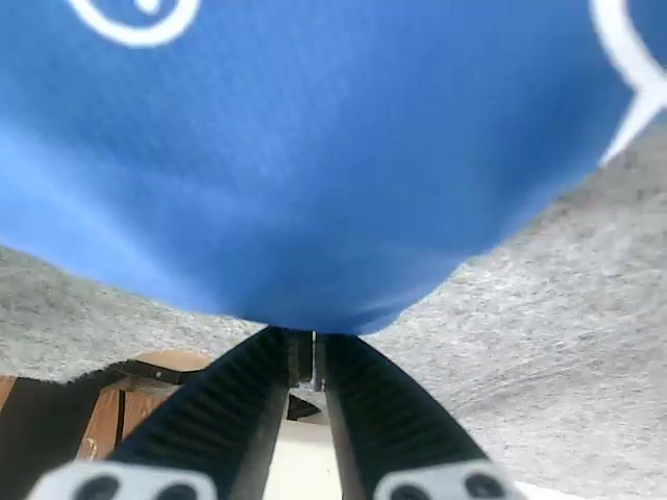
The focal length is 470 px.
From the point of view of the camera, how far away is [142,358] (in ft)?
0.744

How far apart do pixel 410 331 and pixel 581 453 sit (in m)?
0.193

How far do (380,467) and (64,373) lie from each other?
19.0 centimetres

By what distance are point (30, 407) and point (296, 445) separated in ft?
0.440

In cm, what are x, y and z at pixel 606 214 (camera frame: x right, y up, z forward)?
(5.9, 0.8, 10.6)

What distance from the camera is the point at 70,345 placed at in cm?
19.2

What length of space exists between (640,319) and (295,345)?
0.346ft

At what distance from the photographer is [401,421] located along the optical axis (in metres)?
0.092

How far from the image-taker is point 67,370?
212mm

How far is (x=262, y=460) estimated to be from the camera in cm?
9.7

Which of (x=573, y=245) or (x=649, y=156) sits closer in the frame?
(x=649, y=156)

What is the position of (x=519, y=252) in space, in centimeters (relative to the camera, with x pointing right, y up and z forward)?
(4.5, -0.1, 12.1)

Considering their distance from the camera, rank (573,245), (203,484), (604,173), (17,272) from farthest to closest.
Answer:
(17,272) > (573,245) > (604,173) > (203,484)

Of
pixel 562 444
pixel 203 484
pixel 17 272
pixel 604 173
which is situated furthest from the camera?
pixel 562 444

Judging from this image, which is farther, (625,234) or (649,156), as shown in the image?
(625,234)

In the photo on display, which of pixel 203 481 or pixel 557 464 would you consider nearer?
pixel 203 481

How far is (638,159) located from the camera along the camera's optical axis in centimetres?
9.2

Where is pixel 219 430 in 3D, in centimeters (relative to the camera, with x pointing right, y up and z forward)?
(-2.3, -3.4, 8.8)

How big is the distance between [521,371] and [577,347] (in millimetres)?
29

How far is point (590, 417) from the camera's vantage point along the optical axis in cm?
22.5

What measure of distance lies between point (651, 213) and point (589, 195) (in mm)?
16

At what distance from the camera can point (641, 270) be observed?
12.3cm

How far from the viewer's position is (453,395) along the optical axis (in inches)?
8.32
